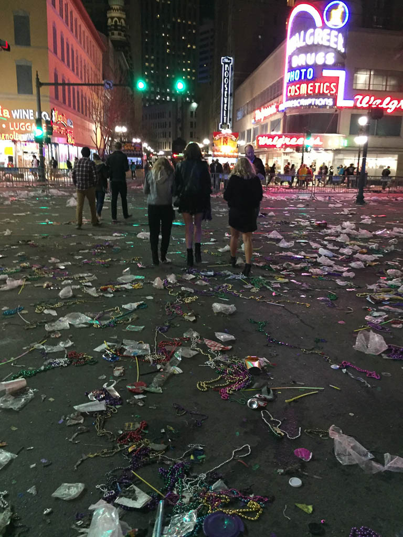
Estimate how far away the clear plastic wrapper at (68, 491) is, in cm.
225.0
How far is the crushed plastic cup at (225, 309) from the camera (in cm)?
498.4
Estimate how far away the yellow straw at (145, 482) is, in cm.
231.4
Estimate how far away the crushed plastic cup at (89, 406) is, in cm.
303.1
